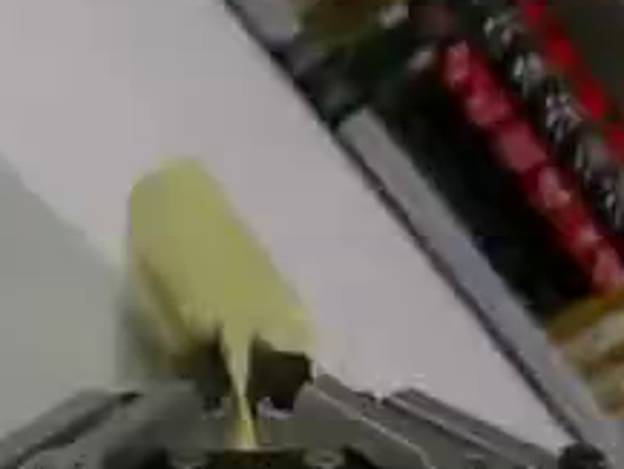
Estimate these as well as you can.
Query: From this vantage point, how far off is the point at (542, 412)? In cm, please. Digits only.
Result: 72.5
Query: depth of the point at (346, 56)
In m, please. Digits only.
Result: 1.029
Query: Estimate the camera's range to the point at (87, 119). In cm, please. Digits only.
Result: 32.1
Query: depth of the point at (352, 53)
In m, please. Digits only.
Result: 1.028
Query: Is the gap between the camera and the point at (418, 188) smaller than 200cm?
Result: yes
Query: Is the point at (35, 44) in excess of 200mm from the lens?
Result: yes
